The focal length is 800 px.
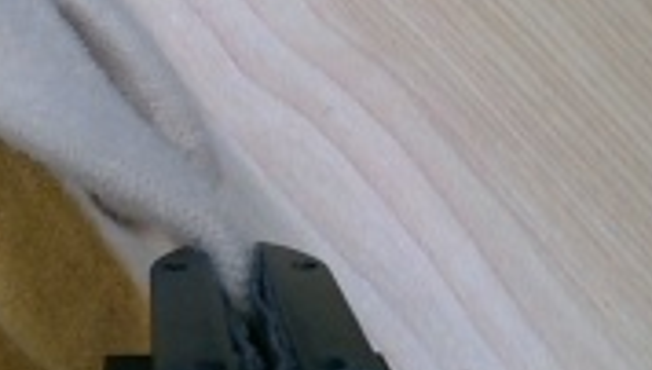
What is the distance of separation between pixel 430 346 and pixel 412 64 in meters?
0.076

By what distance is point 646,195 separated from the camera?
0.231 m

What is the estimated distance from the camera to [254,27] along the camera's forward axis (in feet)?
0.717

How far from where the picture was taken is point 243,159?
8.04 inches

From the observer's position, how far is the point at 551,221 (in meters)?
0.220

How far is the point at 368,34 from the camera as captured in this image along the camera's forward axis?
227mm

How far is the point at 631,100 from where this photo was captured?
0.240 meters

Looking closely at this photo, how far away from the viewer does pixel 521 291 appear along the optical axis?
0.211 metres

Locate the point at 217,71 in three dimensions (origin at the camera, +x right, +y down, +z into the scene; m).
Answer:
(-0.029, -0.030, 0.211)

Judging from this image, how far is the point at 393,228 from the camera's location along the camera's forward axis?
208 mm

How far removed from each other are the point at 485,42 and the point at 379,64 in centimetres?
3.1

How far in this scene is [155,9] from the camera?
0.699 feet

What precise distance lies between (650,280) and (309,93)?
99mm

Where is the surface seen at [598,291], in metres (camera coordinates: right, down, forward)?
(0.067, 0.027, 0.217)

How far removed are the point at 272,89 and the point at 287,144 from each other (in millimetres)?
16

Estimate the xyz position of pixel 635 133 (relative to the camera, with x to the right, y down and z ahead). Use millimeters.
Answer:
(81, -13, 236)
